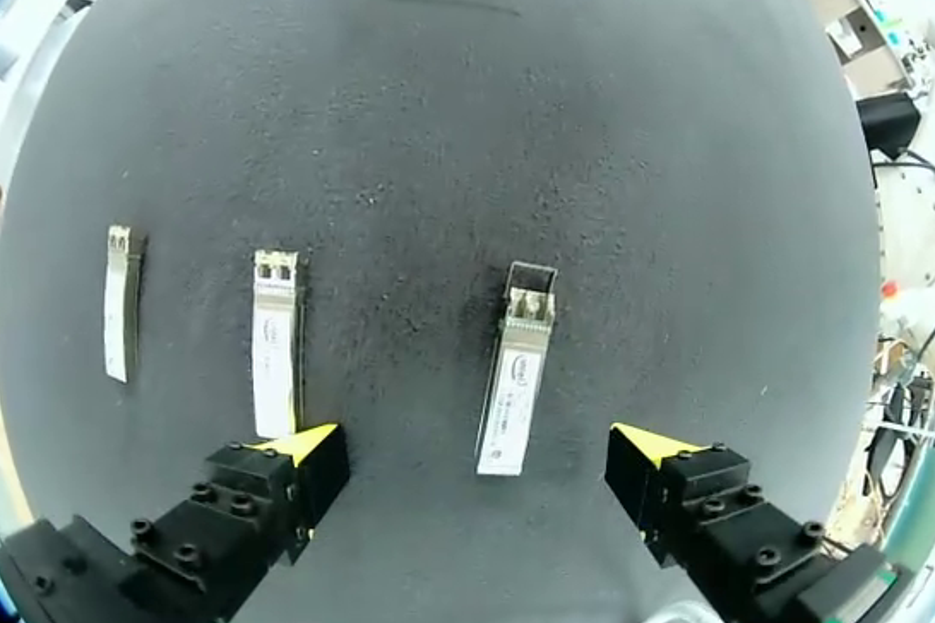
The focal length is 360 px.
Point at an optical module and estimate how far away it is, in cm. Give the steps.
Pixel: (512, 367)
Edges: (494, 367), (542, 376)
Span in pixels = √((542 - 494)² + (376 - 367)²) = 49 px
Physical span ≈ 1.4 cm
Depth = focal length × physical span / span in pixels = 360 × 1.4 / 49 = 10.3 cm
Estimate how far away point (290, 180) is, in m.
0.099
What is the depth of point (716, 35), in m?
0.127
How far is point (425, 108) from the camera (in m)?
0.105
